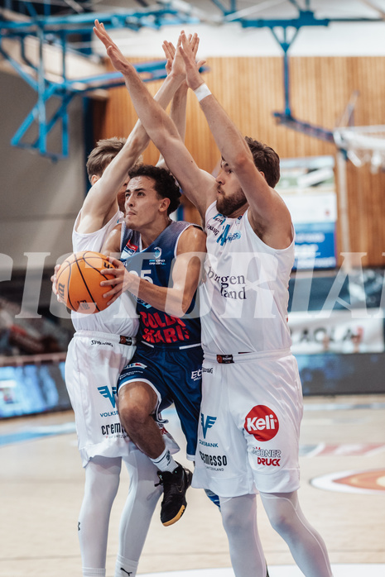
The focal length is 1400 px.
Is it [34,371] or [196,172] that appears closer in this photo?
[196,172]

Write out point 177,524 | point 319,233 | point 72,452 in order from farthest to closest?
1. point 319,233
2. point 72,452
3. point 177,524

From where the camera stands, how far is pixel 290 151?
4147 cm

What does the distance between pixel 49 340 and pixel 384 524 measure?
25864mm

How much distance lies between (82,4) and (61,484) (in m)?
23.3

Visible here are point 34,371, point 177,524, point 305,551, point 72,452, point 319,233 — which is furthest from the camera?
point 319,233

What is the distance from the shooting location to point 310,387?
3341 cm

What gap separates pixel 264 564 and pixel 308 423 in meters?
17.8

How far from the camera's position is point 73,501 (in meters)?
14.9

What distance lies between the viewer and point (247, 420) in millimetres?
7402

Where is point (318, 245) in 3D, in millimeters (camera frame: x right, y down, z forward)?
(3524, -1194, 39281)

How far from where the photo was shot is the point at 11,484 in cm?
1672

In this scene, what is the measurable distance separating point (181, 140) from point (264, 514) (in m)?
5.88

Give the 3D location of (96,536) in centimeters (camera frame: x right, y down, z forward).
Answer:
(-55, 144, 810)

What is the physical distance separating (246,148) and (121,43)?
33.9 m

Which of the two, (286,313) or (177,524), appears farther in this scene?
(177,524)

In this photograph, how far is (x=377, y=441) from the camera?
21203 mm

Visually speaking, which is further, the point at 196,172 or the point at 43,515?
the point at 43,515

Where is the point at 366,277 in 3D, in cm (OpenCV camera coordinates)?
(466, -30, 3759)

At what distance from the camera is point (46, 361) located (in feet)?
98.4

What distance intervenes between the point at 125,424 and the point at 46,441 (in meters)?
15.7

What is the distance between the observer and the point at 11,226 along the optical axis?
42.1 m

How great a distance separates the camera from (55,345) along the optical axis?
37156 millimetres
